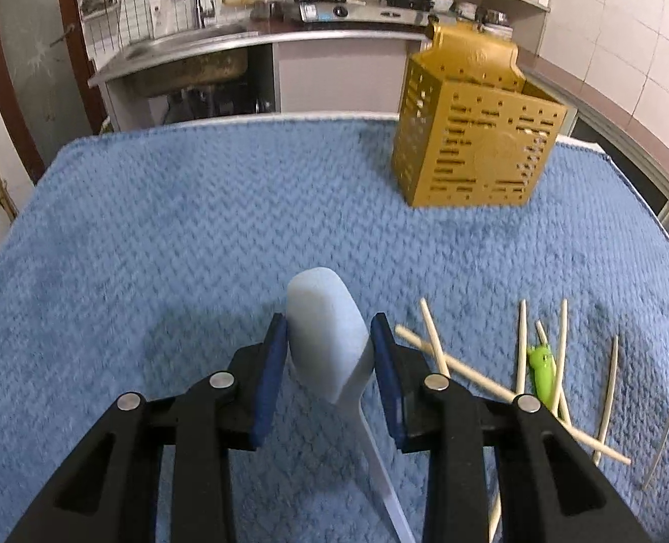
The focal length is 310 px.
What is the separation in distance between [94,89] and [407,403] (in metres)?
1.73

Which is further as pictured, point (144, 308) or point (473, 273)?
point (473, 273)

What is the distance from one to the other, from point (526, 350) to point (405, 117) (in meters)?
0.23

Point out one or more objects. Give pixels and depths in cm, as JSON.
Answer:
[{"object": "white spoon", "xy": [323, 328], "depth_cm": 11.4}, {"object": "blue towel", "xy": [176, 252], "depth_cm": 24.1}, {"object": "holder", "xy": [475, 136], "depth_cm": 23.0}, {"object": "sink", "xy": [186, 42], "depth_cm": 76.0}]

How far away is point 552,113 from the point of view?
0.21 meters

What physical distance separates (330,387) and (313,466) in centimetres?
8.5

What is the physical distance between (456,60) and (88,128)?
5.691 feet

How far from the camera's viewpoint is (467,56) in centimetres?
23.1

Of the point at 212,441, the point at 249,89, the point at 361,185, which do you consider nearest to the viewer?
the point at 212,441

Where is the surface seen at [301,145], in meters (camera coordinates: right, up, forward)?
(-0.038, 0.147, 0.345)

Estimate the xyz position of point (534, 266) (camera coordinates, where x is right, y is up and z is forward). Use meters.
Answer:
(0.189, 0.001, 0.253)

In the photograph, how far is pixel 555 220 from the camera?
29.4 cm

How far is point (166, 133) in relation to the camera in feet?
1.18

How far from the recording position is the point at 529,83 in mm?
246

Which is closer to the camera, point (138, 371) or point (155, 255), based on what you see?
point (138, 371)

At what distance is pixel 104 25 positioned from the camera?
76.3cm

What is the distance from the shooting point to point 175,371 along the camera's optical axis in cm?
18.3

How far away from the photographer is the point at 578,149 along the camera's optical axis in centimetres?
42.3
